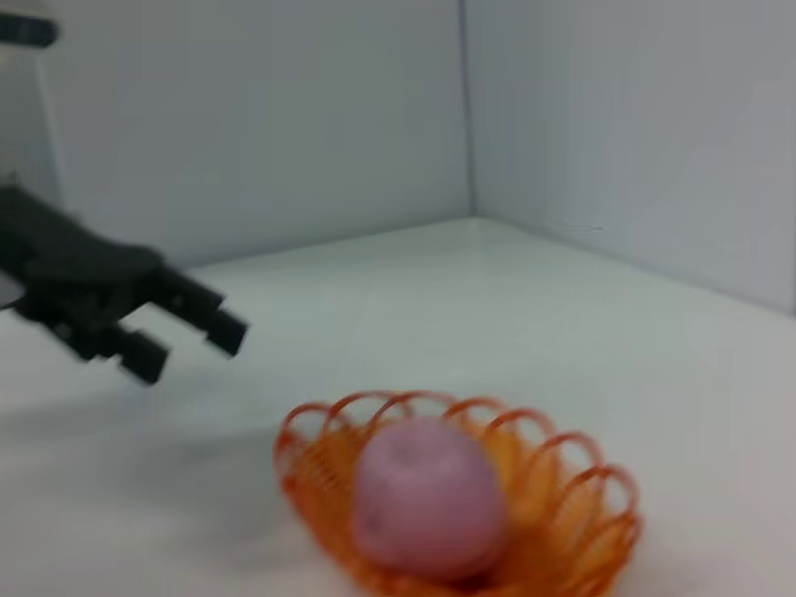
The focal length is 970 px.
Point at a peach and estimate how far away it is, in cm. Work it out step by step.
Pixel: (428, 499)
Opposite edges: (352, 498), (505, 498)
Size in pixels = 505 − 352 = 153 px
True size ≈ 5.8 cm
Distance = focal length × true size ÷ size in pixels = 970 × 5.8 ÷ 153 = 36.8 cm
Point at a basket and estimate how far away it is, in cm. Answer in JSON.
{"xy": [565, 568], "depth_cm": 37.0}
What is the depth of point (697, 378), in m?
0.561
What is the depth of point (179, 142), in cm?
87.4
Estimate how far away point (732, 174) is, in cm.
67.1
